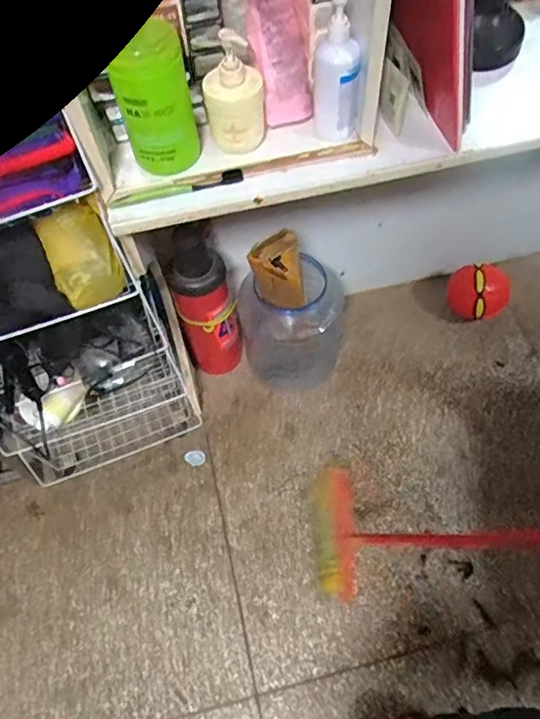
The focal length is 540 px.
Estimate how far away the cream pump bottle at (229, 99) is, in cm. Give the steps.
Edges: (224, 27), (242, 154)
Actual span ~ 16.6 cm
Span in the image = sqrt((242 - 224)**2 + (154 - 27)**2) = 128 px
Depth = focal length * actual span / span in the image = 540 * 16.6 / 128 = 70.0 cm
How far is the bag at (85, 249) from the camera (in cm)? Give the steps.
Edges: (61, 207), (101, 304)
Actual span ~ 15.8 cm
Span in the image = sqrt((101 - 61)**2 + (304 - 207)**2) = 105 px
Depth = focal length * actual span / span in the image = 540 * 15.8 / 105 = 81.3 cm
